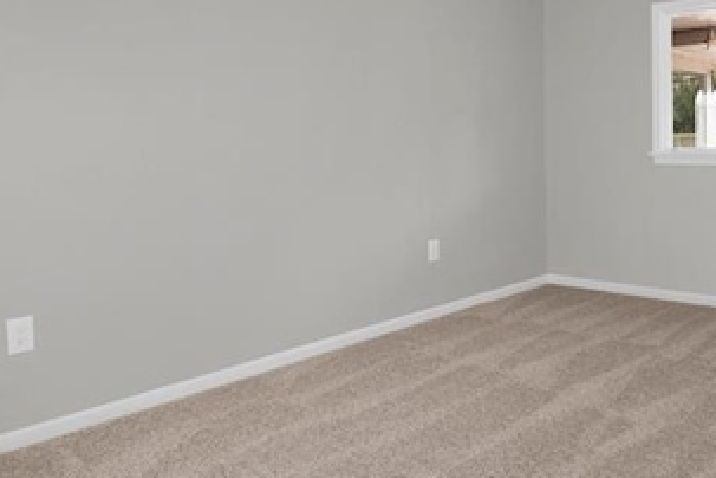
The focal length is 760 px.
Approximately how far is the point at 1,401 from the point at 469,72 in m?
3.01

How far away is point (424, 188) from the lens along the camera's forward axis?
442cm

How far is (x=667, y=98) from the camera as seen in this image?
4610 millimetres

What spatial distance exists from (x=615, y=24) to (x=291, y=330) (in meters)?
2.87

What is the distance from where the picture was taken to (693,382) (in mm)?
3184

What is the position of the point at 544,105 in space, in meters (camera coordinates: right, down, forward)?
(1.33, -0.95, 5.19)

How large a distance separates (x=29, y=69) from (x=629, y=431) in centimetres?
255

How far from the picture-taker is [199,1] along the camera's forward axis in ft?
10.9

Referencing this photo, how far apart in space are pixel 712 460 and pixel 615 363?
1054mm

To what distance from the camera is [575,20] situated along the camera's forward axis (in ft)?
16.2

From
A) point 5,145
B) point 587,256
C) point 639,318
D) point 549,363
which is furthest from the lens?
point 587,256

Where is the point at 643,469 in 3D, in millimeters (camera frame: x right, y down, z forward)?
(932, 743, 2437)

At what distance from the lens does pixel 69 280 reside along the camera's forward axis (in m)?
3.08

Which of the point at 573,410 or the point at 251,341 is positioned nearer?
the point at 573,410

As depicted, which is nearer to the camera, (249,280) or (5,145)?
(5,145)

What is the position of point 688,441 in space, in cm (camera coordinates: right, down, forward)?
(117, 71, 261)

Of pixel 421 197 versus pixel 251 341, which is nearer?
pixel 251 341

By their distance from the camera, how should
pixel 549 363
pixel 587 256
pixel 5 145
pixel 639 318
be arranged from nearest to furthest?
1. pixel 5 145
2. pixel 549 363
3. pixel 639 318
4. pixel 587 256

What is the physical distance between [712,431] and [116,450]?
6.94 ft

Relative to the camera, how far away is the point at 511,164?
4986 millimetres

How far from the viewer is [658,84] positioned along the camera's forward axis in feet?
15.0

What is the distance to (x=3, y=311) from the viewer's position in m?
2.93

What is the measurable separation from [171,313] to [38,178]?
2.55 feet
